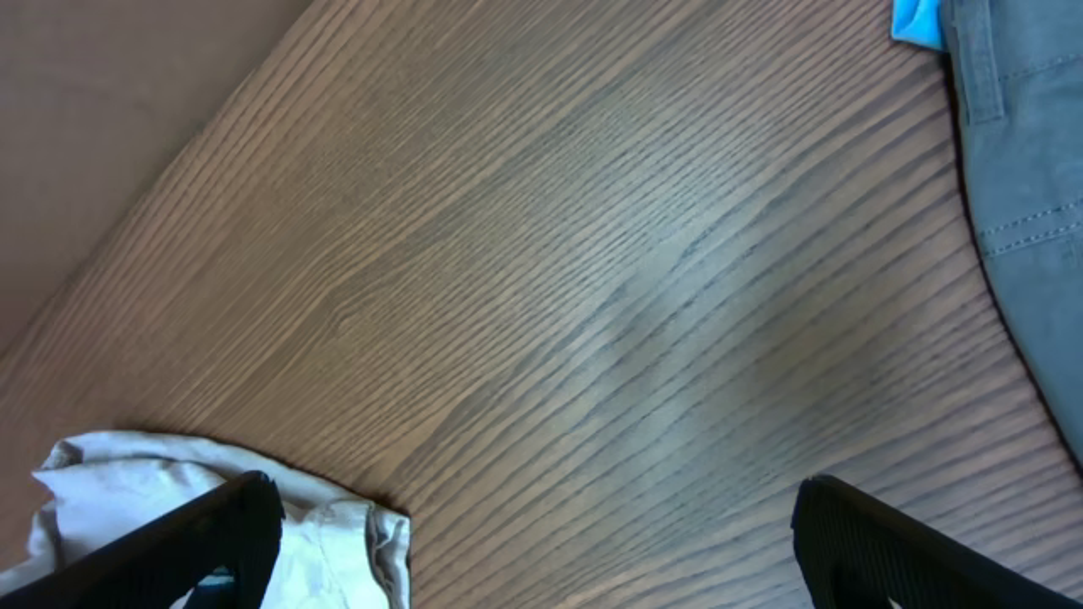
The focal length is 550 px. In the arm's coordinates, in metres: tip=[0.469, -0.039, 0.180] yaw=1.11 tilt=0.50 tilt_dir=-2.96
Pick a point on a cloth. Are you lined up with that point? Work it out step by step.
Cloth: at (122, 476)
Where the gripper would land: (656, 361)
Gap right in the image ≈ -0.359 m
Gap up in the image ≈ -0.096 m
Image right, in the arm's axes = (cos(yaw), sin(yaw)) = (cos(1.11), sin(1.11)) = (0.445, 0.896)
Image up, in the arm's axes = (-sin(yaw), cos(yaw)) = (-0.896, 0.445)
Move = gap right · image right + gap up · image up = -0.359 · (0.445, 0.896) + (-0.096) · (-0.896, 0.445) = (-0.074, -0.364) m
New position = tip + move = (0.469, -0.039) + (-0.074, -0.364) = (0.395, -0.403) m
Distance to move = √((-0.074)² + (-0.364)²) = 0.371 m
Lined up (within 0.02 m)? 0.371 ≥ 0.02, so no
